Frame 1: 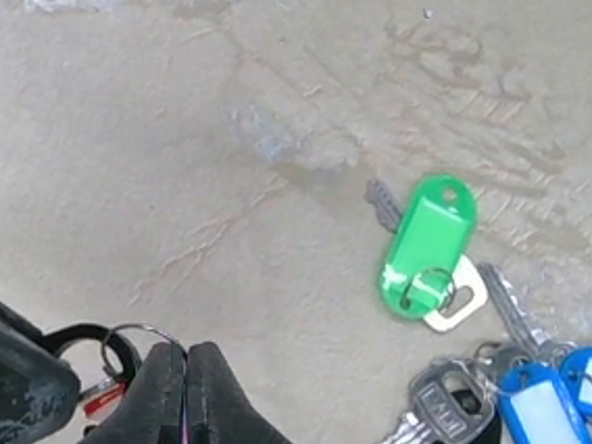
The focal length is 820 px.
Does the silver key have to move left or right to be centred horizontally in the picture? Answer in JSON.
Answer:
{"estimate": "left"}
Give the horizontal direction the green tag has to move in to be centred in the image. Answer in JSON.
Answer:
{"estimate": "left"}
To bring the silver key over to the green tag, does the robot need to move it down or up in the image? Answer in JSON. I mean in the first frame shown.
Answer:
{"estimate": "up"}
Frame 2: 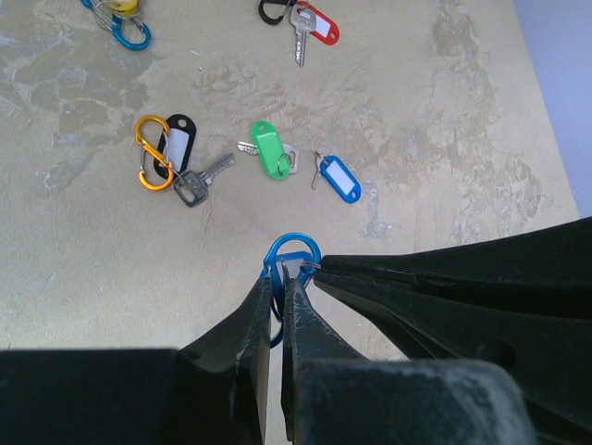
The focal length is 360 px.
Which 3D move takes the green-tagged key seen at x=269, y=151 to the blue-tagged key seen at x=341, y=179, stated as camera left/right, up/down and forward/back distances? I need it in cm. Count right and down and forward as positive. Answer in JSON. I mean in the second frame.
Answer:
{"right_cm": 6.0, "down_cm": 1.8, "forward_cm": 3.1}
